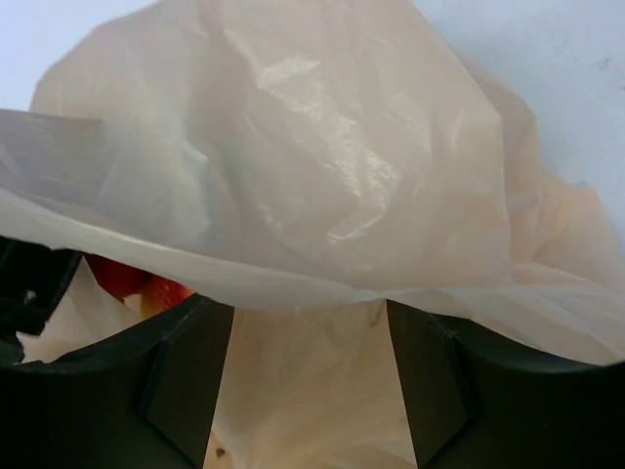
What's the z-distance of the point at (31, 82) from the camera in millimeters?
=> Roughly 334 millimetres.
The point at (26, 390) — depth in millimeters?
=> Roughly 45 millimetres.
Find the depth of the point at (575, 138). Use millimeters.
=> Roughly 201 millimetres.
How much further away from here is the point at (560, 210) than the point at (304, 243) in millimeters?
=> Roughly 59 millimetres.
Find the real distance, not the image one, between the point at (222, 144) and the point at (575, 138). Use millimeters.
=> Roughly 184 millimetres.
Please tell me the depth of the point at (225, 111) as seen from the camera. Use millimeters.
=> Roughly 139 millimetres.
